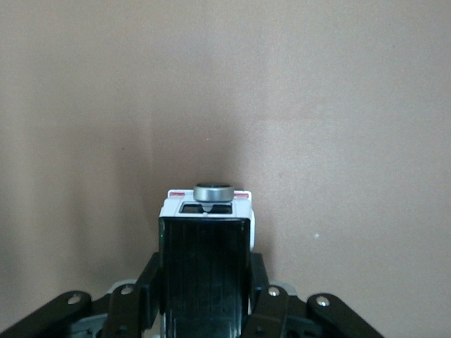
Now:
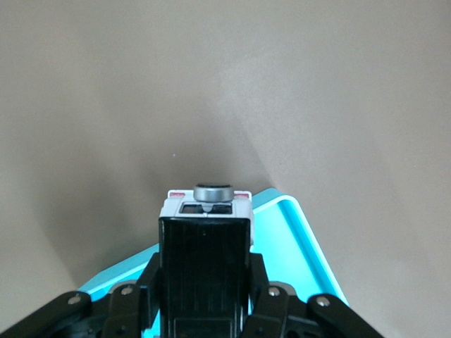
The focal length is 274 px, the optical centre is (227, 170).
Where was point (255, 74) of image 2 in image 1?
out of view
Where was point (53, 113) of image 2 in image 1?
[107, 40]
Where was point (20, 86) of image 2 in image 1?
out of view
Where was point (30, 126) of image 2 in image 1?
[42, 46]
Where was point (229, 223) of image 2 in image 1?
moved
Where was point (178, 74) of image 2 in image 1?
[412, 82]
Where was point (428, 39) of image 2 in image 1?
out of view
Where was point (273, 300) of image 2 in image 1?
on the gripper
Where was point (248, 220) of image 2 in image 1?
moved
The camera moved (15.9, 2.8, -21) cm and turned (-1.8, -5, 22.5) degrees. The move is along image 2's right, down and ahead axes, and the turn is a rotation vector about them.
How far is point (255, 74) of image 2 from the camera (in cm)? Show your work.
In image 1: out of view, so can't triangulate
Depth ~ 35.7 cm
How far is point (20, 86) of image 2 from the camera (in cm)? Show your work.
In image 1: out of view, so can't triangulate
Depth ~ 36.9 cm
